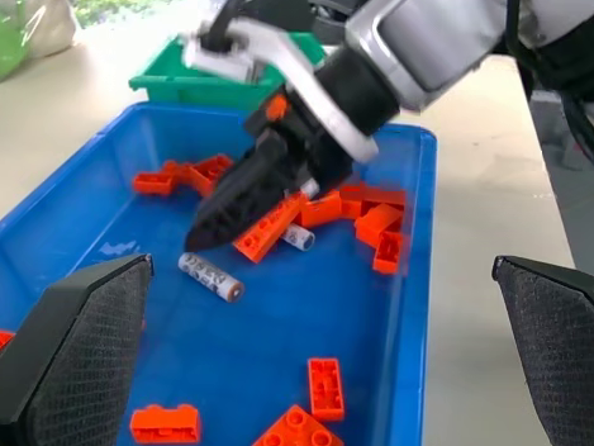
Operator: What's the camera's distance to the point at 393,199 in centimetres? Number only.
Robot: 34.4
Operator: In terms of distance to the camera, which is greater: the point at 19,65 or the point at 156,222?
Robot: point at 19,65
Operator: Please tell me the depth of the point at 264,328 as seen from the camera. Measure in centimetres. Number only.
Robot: 27.1
